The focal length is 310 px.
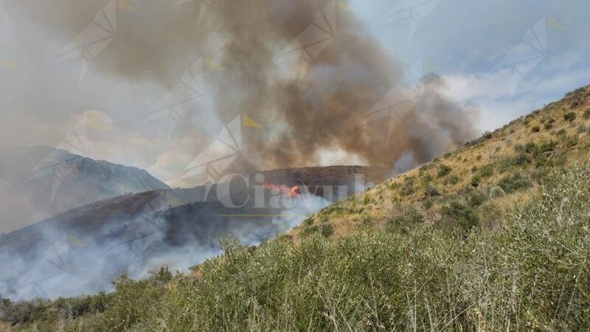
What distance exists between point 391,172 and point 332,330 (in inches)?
2698

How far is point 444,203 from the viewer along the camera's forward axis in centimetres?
2466

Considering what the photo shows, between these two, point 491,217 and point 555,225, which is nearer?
point 555,225

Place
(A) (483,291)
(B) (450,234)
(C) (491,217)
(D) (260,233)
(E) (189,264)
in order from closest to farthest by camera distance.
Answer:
1. (A) (483,291)
2. (B) (450,234)
3. (C) (491,217)
4. (E) (189,264)
5. (D) (260,233)

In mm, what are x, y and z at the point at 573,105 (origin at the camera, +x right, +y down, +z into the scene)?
(26853, -5868, 29812)

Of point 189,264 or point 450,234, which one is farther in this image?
point 189,264

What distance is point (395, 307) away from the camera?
239 inches

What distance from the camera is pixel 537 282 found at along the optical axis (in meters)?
4.81

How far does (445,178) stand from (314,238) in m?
26.0

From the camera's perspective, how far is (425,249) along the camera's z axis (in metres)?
7.35

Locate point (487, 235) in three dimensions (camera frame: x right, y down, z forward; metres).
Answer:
(4.98, 1.80, 7.98)

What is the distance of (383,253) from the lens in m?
8.25

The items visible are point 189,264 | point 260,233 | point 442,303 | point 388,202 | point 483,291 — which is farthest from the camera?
point 260,233

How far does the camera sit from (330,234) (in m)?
28.1

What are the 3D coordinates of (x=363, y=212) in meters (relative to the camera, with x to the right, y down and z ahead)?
(7.65, 5.17, 34.66)

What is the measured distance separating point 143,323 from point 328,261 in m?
7.17

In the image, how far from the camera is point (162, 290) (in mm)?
17750

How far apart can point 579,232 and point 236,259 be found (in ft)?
25.9

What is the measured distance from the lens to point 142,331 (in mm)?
8773

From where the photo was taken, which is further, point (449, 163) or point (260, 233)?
point (260, 233)

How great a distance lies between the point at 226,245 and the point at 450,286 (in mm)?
6433

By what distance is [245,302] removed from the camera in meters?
6.75

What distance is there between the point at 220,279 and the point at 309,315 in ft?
9.74
